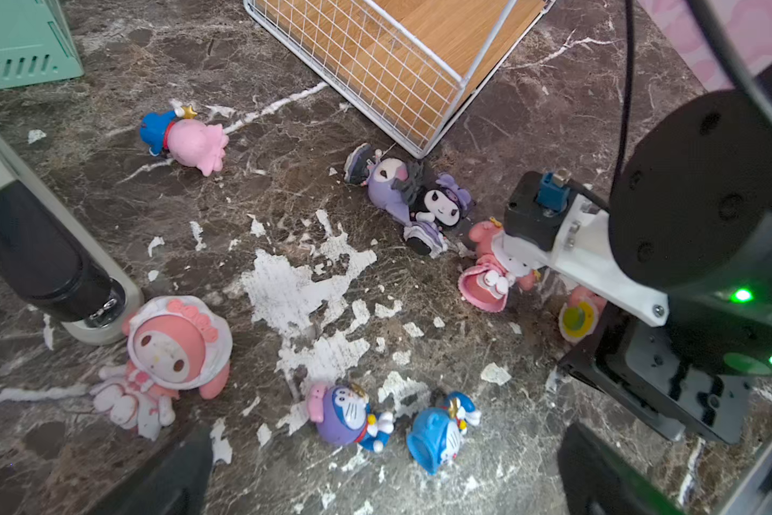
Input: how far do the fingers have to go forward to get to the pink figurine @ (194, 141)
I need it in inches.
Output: 6.7 inches forward.
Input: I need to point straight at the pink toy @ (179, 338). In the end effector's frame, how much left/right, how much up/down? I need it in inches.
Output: It's 4.0 inches left and 1.4 inches down in the gripper's frame.
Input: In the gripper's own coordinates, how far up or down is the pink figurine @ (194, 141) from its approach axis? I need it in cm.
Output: Go 3.5 centimetres up.
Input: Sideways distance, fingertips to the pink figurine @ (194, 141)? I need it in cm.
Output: About 12.2 centimetres left, I think.
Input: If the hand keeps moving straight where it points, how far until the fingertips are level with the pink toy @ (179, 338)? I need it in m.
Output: Close to 0.076 metres.
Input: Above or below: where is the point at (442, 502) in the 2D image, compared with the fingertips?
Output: In the 2D image, the point at (442, 502) is below the fingertips.
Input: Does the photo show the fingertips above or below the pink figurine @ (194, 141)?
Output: The fingertips appear below the pink figurine @ (194, 141) in the photo.
